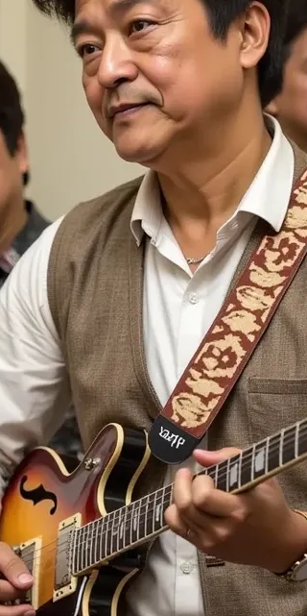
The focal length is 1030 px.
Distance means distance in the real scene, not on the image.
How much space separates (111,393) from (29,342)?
0.24 metres

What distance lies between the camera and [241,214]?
1398 millimetres

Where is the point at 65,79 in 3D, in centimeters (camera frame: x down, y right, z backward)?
(-65, -25, -293)

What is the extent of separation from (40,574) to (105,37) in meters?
0.77

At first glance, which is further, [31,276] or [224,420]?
[31,276]

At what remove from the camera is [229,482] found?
1064mm

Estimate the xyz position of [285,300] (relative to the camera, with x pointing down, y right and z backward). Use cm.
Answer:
(-1, 17, -133)

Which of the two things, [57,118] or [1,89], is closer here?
[1,89]

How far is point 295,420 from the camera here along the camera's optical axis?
4.26 feet

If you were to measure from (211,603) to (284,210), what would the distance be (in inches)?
20.2

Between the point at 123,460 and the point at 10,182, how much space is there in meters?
1.00

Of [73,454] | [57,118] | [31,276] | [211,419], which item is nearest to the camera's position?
[211,419]

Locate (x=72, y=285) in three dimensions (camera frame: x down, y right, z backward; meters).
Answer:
(-0.03, -0.12, -1.55)

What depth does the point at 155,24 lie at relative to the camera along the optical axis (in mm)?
1374

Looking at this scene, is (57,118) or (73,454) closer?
(73,454)

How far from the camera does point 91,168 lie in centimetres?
287

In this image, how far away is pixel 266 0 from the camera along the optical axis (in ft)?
4.84

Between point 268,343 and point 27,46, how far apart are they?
1.96 metres

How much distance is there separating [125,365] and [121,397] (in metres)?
0.04

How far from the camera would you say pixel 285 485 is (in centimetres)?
130

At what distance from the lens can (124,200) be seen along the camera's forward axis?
5.34ft

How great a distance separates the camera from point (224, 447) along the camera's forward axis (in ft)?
4.38

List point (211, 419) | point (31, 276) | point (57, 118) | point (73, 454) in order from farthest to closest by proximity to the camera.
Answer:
point (57, 118) → point (73, 454) → point (31, 276) → point (211, 419)
